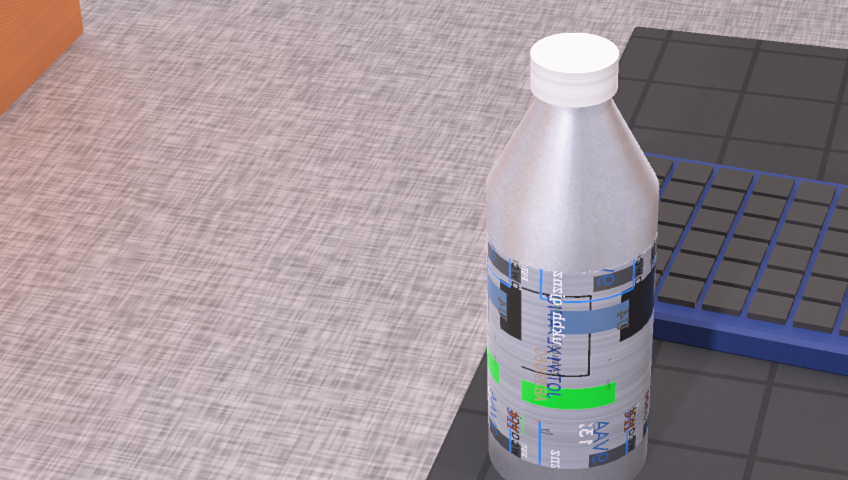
From this vantage point, how far off is the bottle near column 570, row 276?
Answer: ~0.66 m
From this vantage point, how far off is the spot at pixel column 557, row 385?
Answer: ~0.68 m
From this vantage point, how far off is the spot at pixel column 638, row 14?
Answer: ~2.86 m
From this vantage point, how far off is the spot at pixel column 480, row 175?
Answer: ~2.47 m
From this vantage point, how far off is the spot at pixel column 607, row 1?
Answer: ~2.90 m
From this vantage point, how far off is the spot at pixel column 481, row 233?
Answer: ~2.35 m
